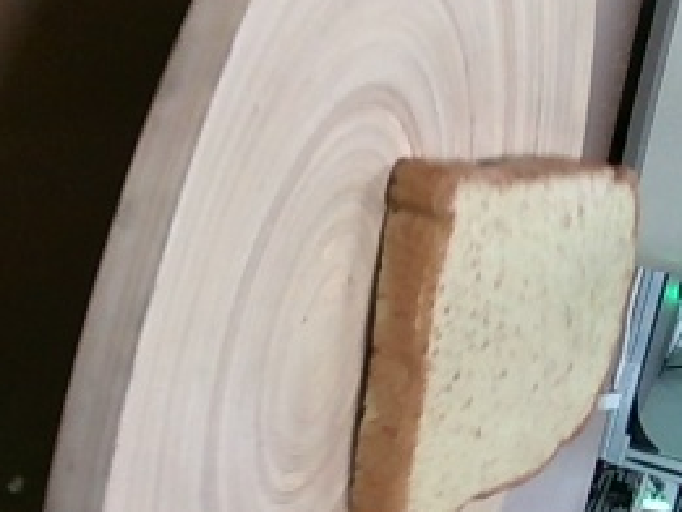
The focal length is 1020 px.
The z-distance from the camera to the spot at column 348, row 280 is twenty-six centimetres.
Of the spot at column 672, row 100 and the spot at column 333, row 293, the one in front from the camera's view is the spot at column 333, row 293.
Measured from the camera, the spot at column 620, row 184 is thirty-seven centimetres away.
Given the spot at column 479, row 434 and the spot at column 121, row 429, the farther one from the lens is the spot at column 479, row 434.
